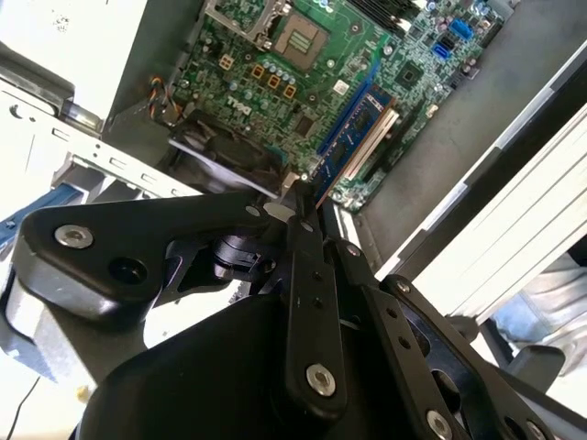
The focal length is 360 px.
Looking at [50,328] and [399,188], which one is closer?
[50,328]

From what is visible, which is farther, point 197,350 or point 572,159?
point 572,159

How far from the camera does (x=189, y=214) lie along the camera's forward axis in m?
0.099

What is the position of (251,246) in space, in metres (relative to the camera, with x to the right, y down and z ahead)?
(-0.012, 0.008, 0.110)

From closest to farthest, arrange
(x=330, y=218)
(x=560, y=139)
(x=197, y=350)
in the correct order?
(x=197, y=350) → (x=330, y=218) → (x=560, y=139)

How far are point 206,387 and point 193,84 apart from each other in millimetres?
355

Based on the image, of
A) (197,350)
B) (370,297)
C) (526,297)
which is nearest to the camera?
(197,350)

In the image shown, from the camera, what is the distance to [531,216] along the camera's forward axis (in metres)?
0.463

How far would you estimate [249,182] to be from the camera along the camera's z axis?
0.265m

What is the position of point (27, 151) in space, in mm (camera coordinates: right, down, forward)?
(-305, -78, 413)

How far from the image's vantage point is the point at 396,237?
0.343 meters

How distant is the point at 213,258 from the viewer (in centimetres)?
10.7

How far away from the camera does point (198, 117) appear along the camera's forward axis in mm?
312

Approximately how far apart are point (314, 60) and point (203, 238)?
11.94 inches

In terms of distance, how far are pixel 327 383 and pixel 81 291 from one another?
0.048 meters

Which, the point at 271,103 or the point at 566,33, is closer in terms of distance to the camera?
the point at 566,33

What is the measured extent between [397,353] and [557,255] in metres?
0.547

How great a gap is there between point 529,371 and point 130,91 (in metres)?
0.855

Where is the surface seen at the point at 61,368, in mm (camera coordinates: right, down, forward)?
(-43, 28, 67)

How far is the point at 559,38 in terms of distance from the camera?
268 mm

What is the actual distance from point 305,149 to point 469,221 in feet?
0.627

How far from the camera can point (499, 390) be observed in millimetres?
87

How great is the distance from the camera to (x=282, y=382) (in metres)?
0.061
